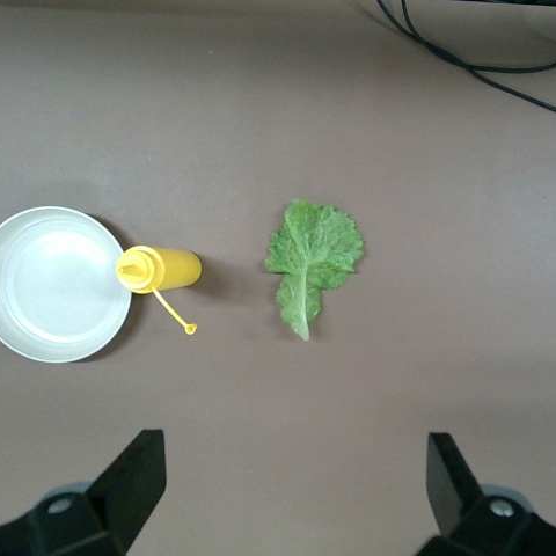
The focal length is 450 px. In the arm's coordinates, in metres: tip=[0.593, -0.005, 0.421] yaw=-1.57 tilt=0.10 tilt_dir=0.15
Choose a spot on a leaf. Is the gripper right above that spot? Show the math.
Leaf: at (317, 246)
Going straight down, the gripper lands at: (323, 319)
Error right in the image ≈ -0.005 m
Error up in the image ≈ 0.095 m
Image right, in the arm's axes = (cos(yaw), sin(yaw)) = (cos(-1.57), sin(-1.57)) = (0.001, -1.000)
Image up, in the arm's axes = (-sin(yaw), cos(yaw)) = (1.000, 0.001)
Move = error right × image right + error up × image up = -0.005 × (0.001, -1.000) + 0.095 × (1.000, 0.001) = (0.095, 0.005) m
Goal = tip + move = (0.593, -0.005) + (0.095, 0.005) = (0.688, 0.000) m
Length of the move = √(0.095² + 0.005²) = 0.095 m
Lined up (within 0.02 m)? 0.095 ≥ 0.02, so no
